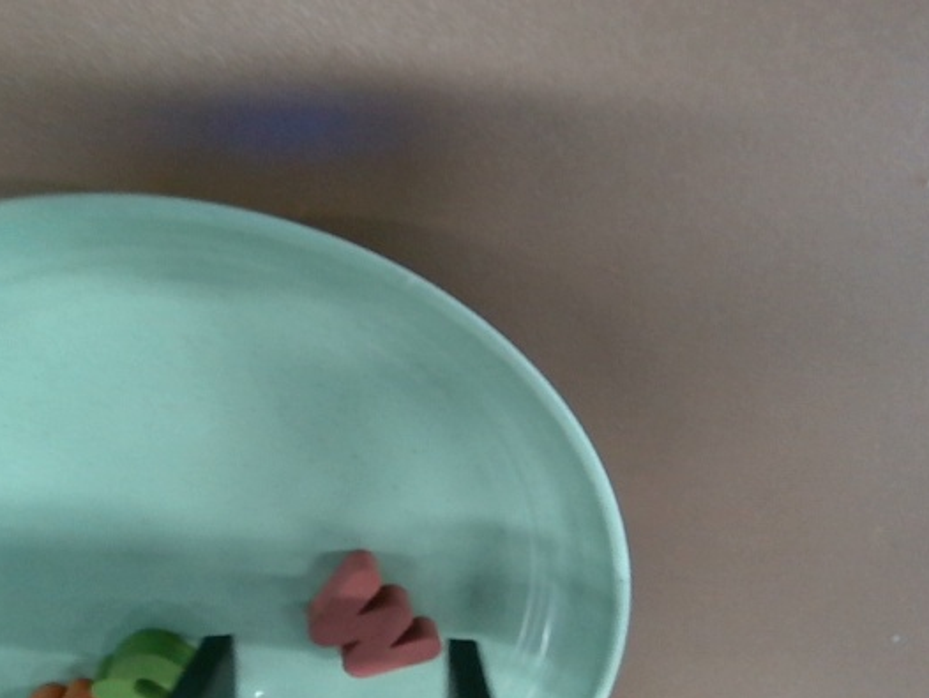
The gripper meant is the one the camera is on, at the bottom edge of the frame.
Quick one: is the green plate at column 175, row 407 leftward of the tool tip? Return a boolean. true
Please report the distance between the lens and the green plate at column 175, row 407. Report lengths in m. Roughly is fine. 0.15
